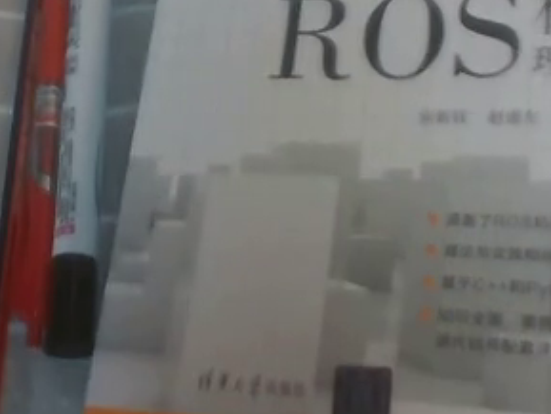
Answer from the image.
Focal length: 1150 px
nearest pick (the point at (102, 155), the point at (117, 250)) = point at (117, 250)
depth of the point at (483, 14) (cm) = 32.2
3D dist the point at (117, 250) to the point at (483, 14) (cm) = 12.4
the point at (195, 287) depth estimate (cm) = 32.1
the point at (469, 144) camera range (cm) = 30.9
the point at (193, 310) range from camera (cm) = 31.8
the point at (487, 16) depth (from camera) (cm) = 32.1
